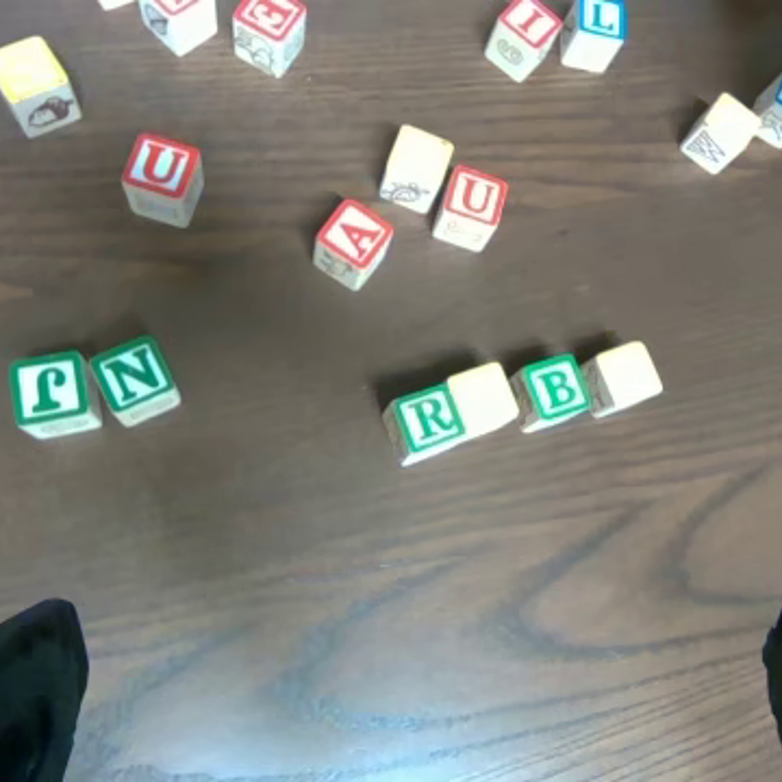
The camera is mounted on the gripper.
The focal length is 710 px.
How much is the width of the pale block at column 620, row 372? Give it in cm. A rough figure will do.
4
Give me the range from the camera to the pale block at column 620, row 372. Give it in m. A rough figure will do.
0.37
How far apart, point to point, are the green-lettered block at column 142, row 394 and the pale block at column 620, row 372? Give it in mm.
235
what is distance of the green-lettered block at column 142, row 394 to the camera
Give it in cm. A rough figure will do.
32
